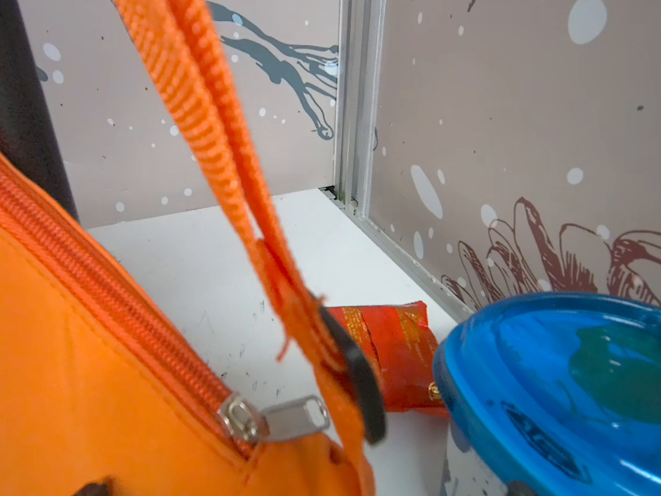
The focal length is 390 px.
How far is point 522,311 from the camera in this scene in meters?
0.160

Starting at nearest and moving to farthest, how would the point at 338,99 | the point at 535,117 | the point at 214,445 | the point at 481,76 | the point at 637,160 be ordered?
the point at 214,445, the point at 637,160, the point at 535,117, the point at 481,76, the point at 338,99

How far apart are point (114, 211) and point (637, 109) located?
1.577 ft

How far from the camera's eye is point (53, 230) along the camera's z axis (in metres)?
0.103

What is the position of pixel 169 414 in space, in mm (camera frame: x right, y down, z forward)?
(-37, 36, 86)

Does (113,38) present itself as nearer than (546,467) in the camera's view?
No

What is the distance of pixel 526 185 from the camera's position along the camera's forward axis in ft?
1.012

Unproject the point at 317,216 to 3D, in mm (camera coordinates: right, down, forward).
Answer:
(-16, -33, 461)

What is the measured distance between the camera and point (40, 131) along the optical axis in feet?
0.374

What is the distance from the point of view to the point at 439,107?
0.383 m

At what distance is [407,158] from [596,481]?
372 mm

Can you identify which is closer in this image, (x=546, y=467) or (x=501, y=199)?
(x=546, y=467)

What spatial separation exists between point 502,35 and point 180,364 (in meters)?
0.314

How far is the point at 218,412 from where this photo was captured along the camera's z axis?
0.087 metres

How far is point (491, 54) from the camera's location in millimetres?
316

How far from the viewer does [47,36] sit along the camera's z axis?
1.211 feet

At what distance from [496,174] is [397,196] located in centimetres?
16.3

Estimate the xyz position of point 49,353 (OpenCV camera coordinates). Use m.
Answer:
(-0.075, 0.026, 0.098)

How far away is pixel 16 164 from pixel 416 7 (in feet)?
1.235

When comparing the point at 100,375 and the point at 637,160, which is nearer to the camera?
the point at 100,375

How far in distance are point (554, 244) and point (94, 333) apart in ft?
0.986

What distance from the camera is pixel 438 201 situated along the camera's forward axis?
41.1 centimetres

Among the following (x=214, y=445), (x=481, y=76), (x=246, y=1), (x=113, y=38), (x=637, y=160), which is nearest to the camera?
(x=214, y=445)
